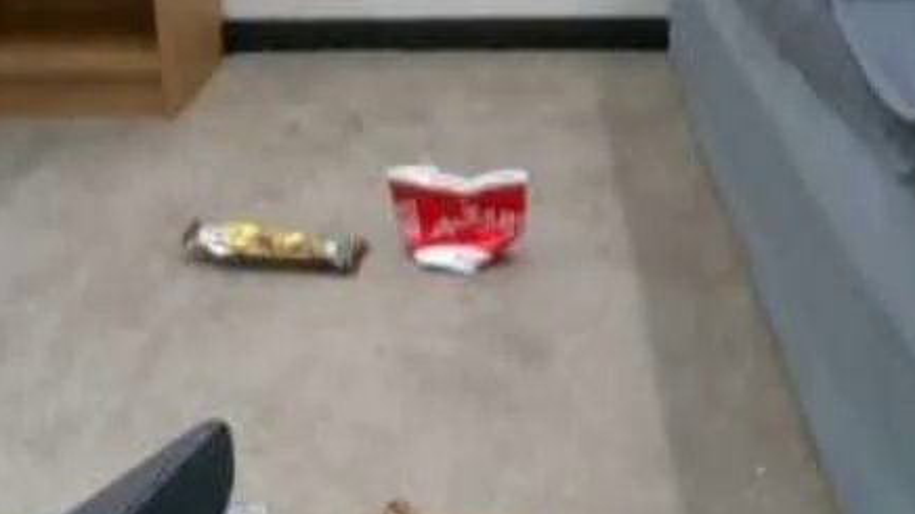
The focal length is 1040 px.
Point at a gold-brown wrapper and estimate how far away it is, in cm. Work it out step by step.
Pixel: (240, 246)
Edge pixels: (183, 241), (365, 252)
Apparent size = √((365 − 183)² + (252 − 241)²) = 182 px
Actual size ≈ 20.7 cm
Depth = focal length × actual size ÷ apparent size = 1040 × 20.7 ÷ 182 = 118.3 cm
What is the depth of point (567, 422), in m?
0.925
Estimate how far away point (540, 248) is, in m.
1.223
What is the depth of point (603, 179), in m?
1.408
